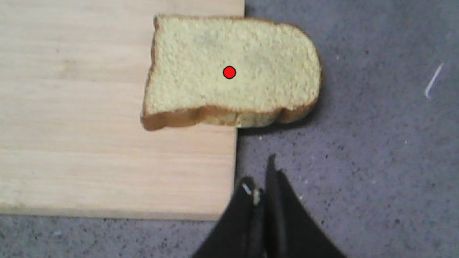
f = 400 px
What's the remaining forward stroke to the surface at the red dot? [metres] 0.208
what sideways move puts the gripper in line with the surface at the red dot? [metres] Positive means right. -0.026
